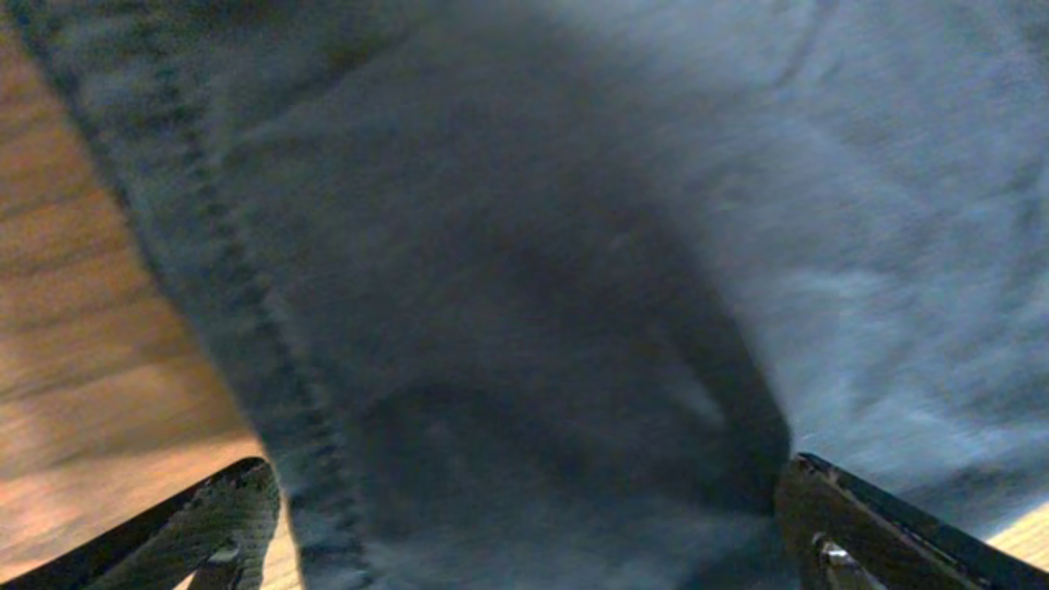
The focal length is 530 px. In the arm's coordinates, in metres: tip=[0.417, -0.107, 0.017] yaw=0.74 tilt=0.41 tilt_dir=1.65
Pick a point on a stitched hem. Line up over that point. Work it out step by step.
Stitched hem: at (246, 328)
Going straight down, the gripper lands at: (502, 444)
Gap right in the image ≈ -0.050 m
Gap up in the image ≈ 0.025 m
Image right, in the arm's axes = (cos(yaw), sin(yaw)) = (cos(0.74), sin(0.74)) = (0.738, 0.674)
Image up, in the arm's axes = (-sin(yaw), cos(yaw)) = (-0.674, 0.738)
Move = gap right * image right + gap up * image up = -0.050 * (0.738, 0.674) + 0.025 * (-0.674, 0.738) = (-0.054, -0.015) m
Target = tip + move = (0.417, -0.107) + (-0.054, -0.015) = (0.363, -0.122) m
Length of the move = sqrt((-0.054)^2 + (-0.015)^2) = 0.056 m
Lined up to begin with (within 0.02 m)? 0.056 >= 0.02, so no
